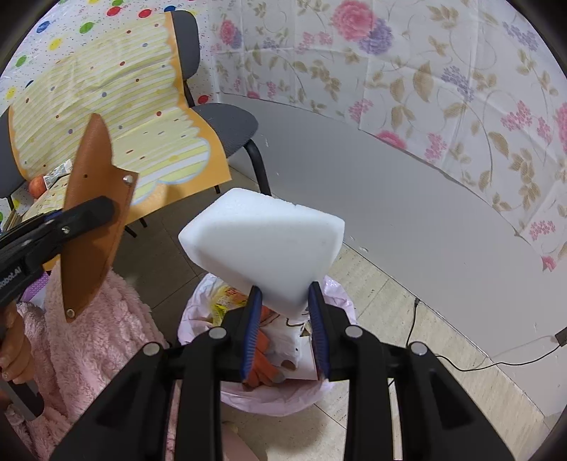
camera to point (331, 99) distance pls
Estimated at 446 mm.
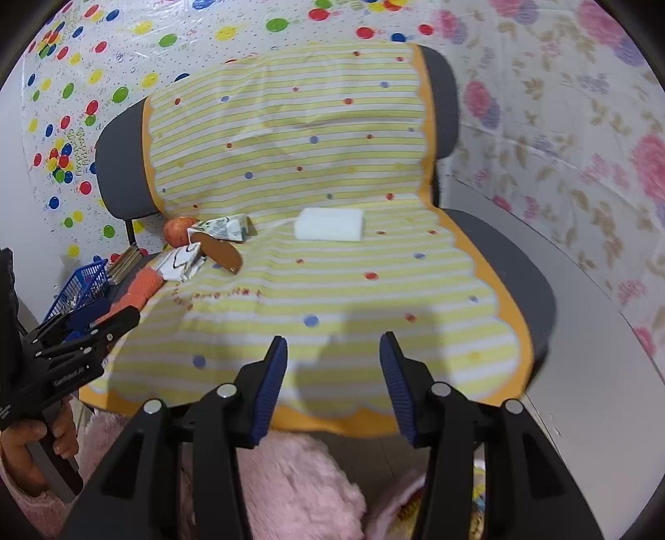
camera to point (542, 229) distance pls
Estimated at 422 mm.
